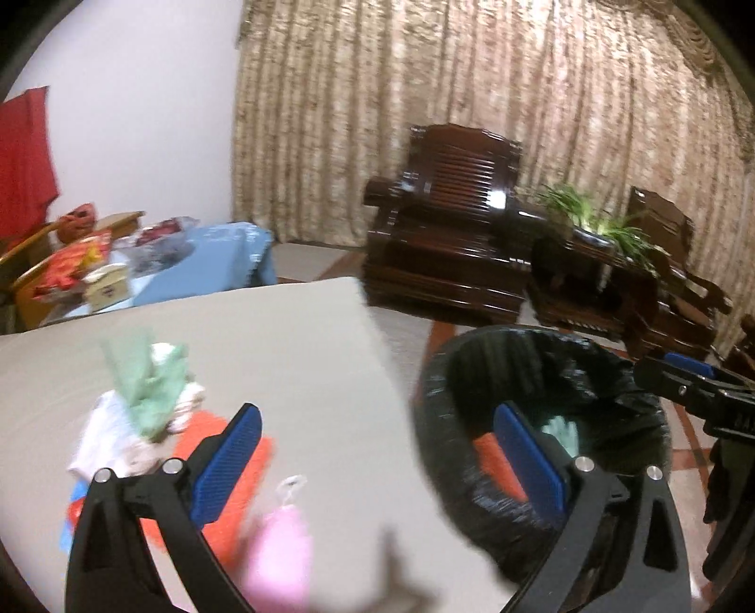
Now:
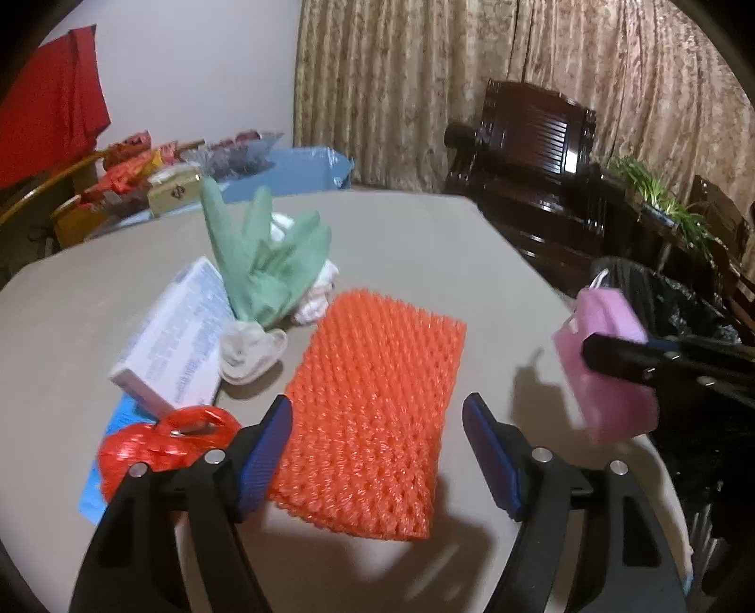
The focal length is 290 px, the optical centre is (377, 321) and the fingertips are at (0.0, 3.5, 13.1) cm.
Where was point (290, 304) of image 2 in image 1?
[160, 423]
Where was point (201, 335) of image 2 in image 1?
[115, 444]
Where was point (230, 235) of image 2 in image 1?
[122, 373]
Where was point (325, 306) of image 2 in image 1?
[189, 420]
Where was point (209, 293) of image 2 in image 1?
[117, 416]
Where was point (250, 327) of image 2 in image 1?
[138, 440]
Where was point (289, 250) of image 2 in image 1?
[161, 381]
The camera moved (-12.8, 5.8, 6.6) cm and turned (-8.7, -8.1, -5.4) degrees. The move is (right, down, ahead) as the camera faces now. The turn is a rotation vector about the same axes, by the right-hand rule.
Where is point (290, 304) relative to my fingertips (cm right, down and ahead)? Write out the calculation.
Same point in image 1: (160, 423)
Lens distortion: too large to triangulate
Depth by eye ≈ 19.1 cm
Right of the camera ≈ -5.9 cm
Down from the camera ≈ -1.1 cm
Offset = (right, down, depth) − fingertips = (-5.9, -1.1, 19.1) − (0.0, 3.5, 13.1) = (-5.9, -4.6, 6.0) cm
If I closed now, would that point be between the fingertips? no
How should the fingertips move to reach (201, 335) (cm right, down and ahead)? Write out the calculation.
Same point in image 1: (115, 444)
Lens distortion: too large to triangulate
Depth by eye ≈ 15.2 cm
Right of the camera ≈ -10.6 cm
Down from the camera ≈ 0.8 cm
Offset = (right, down, depth) − fingertips = (-10.6, 0.8, 15.2) − (0.0, 3.5, 13.1) = (-10.6, -2.7, 2.1) cm
If I closed now, would that point be between the fingertips? no
